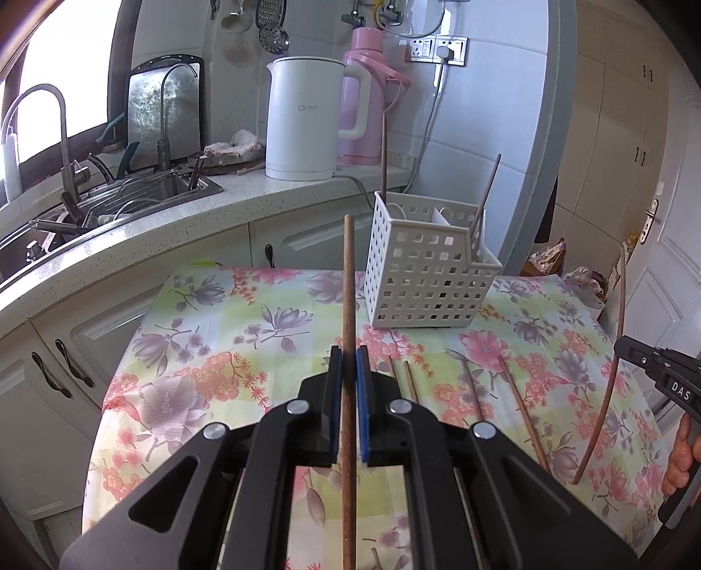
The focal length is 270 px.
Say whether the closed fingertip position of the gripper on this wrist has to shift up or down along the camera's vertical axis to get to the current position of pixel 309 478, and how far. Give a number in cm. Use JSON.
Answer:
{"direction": "down", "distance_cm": 12.5}

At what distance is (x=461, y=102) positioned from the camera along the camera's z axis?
0.49m

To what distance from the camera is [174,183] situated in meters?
0.56

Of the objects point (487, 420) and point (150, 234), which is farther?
point (150, 234)

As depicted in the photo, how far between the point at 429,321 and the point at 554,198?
747mm

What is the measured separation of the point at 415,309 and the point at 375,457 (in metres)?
0.26

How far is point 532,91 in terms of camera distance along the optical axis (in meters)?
0.36

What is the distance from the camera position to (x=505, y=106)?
1.393 feet

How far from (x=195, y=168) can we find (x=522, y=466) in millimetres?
557

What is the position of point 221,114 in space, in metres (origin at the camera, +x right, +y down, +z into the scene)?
(-0.381, -0.519, 0.617)

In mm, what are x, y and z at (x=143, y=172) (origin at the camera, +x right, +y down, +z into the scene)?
(-590, -335, 554)

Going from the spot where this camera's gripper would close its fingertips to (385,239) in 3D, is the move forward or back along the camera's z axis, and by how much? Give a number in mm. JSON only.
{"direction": "forward", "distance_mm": 131}

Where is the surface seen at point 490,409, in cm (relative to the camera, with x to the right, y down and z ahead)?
(15.7, 13.4, 25.0)

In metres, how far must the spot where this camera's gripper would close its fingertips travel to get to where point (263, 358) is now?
0.18

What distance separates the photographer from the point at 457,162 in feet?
1.90

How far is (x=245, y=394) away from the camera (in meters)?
0.24

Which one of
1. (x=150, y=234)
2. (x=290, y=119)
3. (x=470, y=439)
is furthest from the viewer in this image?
(x=290, y=119)

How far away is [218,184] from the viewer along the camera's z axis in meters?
0.46

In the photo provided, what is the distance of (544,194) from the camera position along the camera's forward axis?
1.962 ft

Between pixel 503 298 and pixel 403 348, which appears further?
pixel 503 298

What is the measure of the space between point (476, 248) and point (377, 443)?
1.044ft

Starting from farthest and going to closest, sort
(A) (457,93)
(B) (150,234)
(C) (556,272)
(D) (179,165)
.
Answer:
(C) (556,272) → (D) (179,165) → (A) (457,93) → (B) (150,234)

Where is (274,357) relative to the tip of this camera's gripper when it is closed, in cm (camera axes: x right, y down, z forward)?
(-8.2, 4.1, 15.2)

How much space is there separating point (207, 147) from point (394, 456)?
652 millimetres

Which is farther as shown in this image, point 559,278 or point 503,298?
point 559,278

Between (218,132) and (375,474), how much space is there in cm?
88.1

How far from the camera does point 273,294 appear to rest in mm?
364
